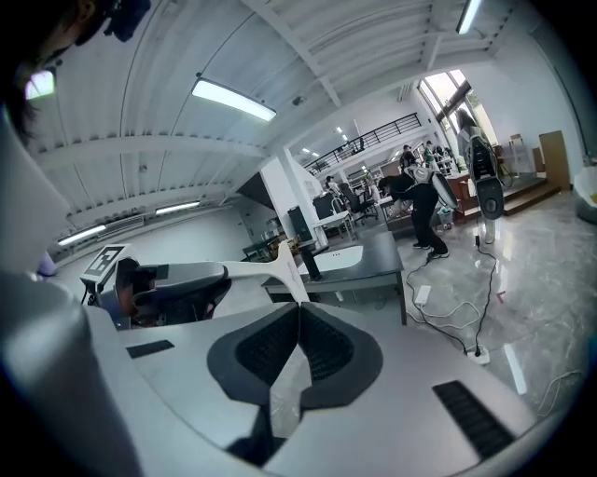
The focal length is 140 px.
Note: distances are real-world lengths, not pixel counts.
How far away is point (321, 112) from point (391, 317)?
3213 mm

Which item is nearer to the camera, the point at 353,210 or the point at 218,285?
the point at 218,285

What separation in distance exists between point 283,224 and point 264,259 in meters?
1.18

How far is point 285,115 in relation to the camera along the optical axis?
2.14 metres

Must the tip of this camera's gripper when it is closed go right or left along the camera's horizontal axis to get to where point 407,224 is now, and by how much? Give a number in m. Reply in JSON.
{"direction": "right", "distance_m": 1.912}

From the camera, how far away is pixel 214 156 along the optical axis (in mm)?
2379

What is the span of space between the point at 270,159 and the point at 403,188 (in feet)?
9.49

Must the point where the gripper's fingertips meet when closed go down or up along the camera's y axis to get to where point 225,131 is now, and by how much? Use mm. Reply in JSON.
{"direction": "up", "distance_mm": 1788}

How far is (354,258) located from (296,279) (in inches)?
23.00

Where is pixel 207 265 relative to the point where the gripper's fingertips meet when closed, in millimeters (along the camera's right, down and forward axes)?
(-105, -16, 46)

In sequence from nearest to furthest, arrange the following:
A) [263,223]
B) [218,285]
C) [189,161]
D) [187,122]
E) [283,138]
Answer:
[218,285]
[187,122]
[189,161]
[283,138]
[263,223]

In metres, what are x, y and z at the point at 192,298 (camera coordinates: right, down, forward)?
(-0.124, 0.074, 0.132)

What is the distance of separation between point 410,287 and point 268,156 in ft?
11.56

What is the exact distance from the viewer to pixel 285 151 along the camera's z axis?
2.86 m

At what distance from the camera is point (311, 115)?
2.28m

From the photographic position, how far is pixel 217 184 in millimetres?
3656

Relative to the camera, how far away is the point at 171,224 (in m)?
3.50

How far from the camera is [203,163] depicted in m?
2.42

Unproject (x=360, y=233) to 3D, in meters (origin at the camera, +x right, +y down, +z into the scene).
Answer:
(1.226, -0.021, 2.735)

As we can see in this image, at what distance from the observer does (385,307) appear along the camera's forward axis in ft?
2.92

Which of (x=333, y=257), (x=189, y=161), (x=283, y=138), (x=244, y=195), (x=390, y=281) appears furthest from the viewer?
(x=244, y=195)

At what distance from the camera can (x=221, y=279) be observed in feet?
0.50

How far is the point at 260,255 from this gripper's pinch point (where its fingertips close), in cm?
437.3

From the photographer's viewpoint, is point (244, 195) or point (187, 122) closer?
point (187, 122)

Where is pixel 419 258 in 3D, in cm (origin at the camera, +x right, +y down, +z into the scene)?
(154.9, 31.5, 150.5)

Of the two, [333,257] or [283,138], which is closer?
[333,257]

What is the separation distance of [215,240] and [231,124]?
3914 mm
